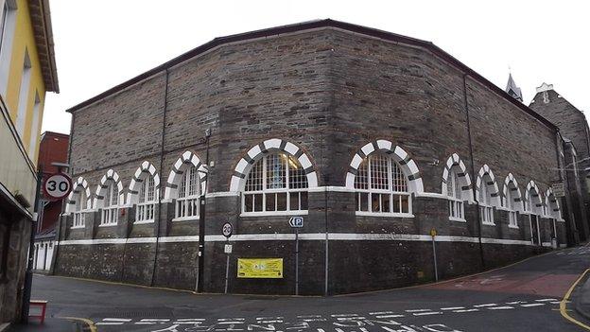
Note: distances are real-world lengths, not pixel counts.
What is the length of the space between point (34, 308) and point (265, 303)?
250 inches

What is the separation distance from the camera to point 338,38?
1908 cm

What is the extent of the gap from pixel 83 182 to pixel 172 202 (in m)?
9.44

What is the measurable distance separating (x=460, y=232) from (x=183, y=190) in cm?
1245

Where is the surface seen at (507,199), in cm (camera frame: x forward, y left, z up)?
(2594, -1161, -181)

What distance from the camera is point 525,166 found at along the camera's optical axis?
28406 millimetres

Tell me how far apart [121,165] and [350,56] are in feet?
44.2

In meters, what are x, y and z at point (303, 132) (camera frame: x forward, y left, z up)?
(18.16, -0.34, 1.27)

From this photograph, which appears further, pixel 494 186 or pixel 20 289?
pixel 494 186

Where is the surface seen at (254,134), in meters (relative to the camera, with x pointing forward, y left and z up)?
(18.73, 1.59, 1.23)

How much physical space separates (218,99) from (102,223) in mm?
11077

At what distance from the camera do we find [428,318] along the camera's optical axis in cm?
1069

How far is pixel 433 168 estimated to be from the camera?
64.5ft

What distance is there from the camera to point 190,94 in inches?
845

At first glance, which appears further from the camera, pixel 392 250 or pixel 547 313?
pixel 392 250

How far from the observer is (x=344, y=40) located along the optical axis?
1919 centimetres

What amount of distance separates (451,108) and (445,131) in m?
1.56

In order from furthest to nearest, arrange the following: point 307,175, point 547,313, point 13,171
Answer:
point 307,175 → point 547,313 → point 13,171

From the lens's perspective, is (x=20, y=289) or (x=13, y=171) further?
(x=20, y=289)

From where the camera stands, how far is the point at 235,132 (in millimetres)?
19062

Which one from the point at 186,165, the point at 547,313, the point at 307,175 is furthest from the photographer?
the point at 186,165

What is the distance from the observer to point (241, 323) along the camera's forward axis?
35.6 feet

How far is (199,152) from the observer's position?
801 inches
